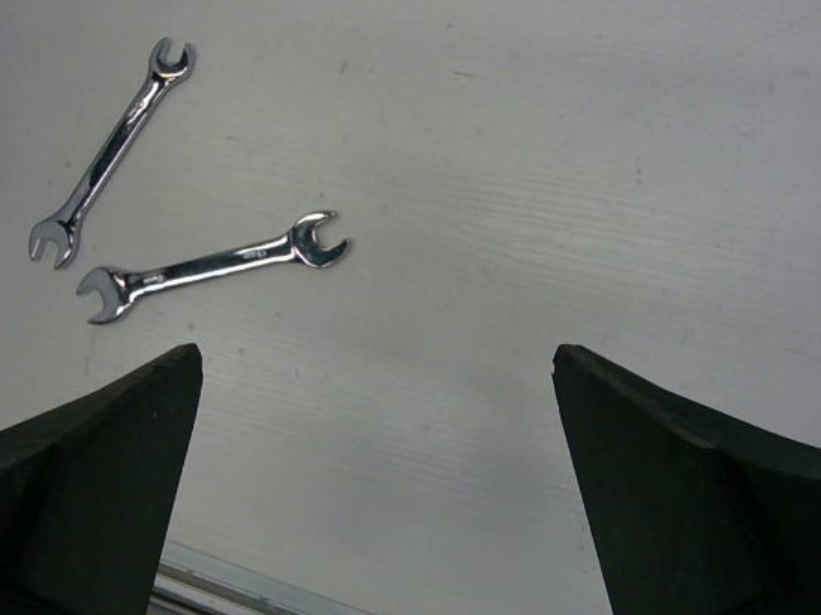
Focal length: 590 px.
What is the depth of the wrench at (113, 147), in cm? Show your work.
Actual size ≈ 12.2 cm
Endpoints: (53, 243), (168, 60)
Apparent size = √((168 - 53)² + (243 - 60)²) = 216 px
Depth = focal length · actual size / apparent size = 590 · 12.2 / 216 = 33.3 cm
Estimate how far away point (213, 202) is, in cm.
31.5
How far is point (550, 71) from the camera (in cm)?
28.3
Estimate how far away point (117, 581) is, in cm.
10.2
